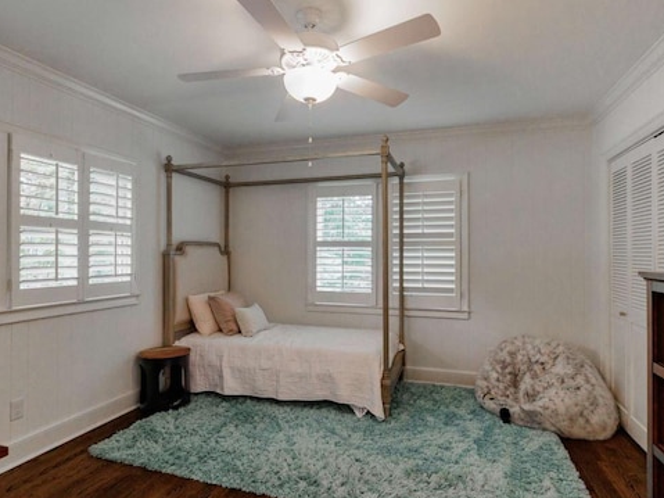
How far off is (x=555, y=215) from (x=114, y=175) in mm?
3770

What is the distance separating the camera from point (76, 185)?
305 centimetres

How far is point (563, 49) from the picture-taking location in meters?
2.63

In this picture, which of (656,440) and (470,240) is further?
(470,240)

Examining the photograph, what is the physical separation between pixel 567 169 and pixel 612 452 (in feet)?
7.59

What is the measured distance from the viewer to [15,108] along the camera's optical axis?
2654 mm

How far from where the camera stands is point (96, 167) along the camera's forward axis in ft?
10.5

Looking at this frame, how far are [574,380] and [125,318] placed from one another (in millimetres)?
3503

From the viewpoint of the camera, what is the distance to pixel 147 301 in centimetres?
375

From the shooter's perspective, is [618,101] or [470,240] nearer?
[618,101]

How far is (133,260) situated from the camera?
3.56m

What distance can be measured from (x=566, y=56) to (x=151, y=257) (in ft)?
11.2

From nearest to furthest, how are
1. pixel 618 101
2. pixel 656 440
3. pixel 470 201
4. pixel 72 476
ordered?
pixel 656 440 → pixel 72 476 → pixel 618 101 → pixel 470 201

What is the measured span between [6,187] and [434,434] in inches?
125

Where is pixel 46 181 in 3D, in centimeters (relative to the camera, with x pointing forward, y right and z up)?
(283, -187, 44)

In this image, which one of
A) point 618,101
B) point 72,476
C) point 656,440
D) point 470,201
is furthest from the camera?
point 470,201

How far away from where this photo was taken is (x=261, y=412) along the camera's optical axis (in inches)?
137

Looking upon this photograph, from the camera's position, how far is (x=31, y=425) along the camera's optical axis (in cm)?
274

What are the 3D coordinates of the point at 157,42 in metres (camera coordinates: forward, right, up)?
(2.47, -0.99, 1.17)

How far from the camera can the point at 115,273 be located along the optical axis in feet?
11.1

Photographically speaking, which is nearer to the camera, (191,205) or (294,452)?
(294,452)

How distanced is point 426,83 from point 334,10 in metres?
1.17

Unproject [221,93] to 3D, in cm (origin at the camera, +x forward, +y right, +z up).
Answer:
(327, -83, 115)
